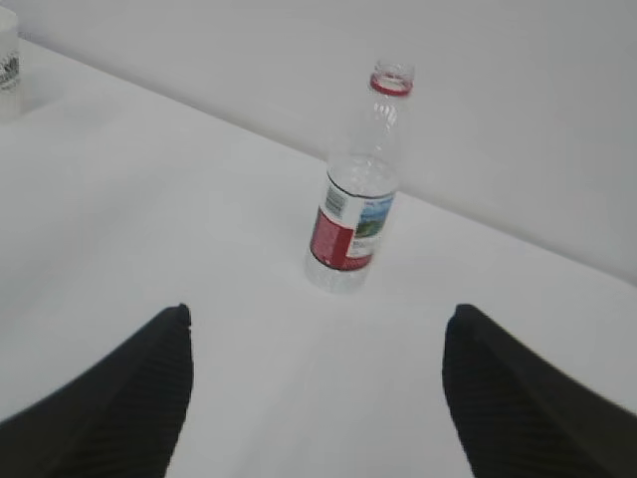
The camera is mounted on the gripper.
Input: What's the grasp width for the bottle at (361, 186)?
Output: Just about 6.0cm.
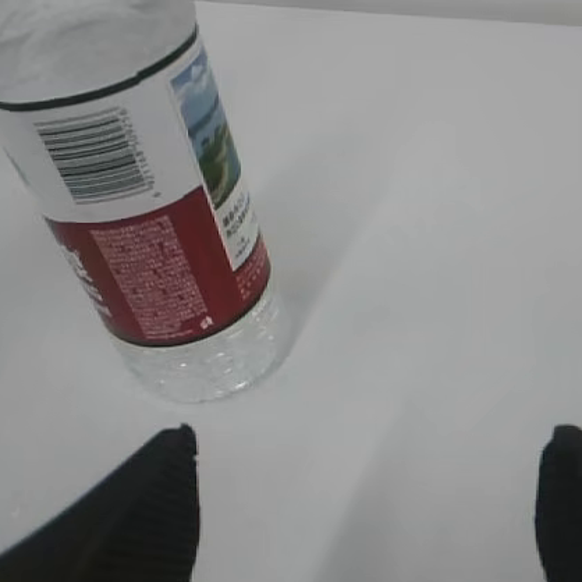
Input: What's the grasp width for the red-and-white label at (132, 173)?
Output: Just about 5.6cm.
